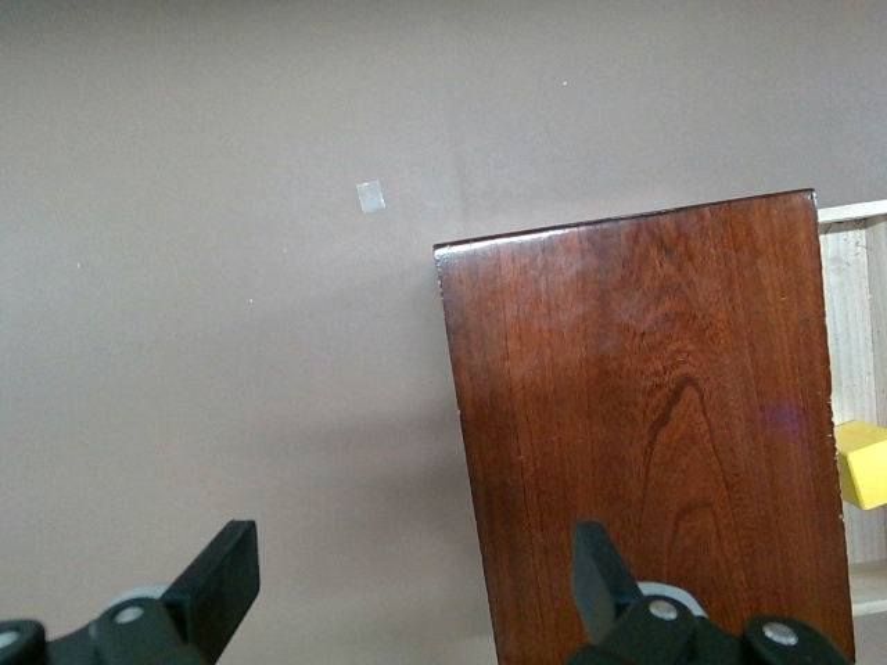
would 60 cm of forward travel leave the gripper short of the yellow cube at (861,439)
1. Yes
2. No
2

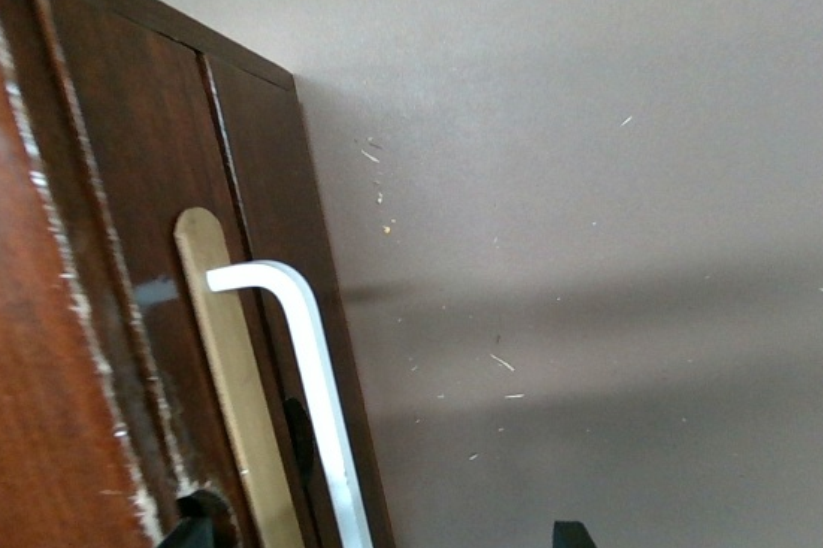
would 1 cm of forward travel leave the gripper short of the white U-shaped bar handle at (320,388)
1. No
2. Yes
2

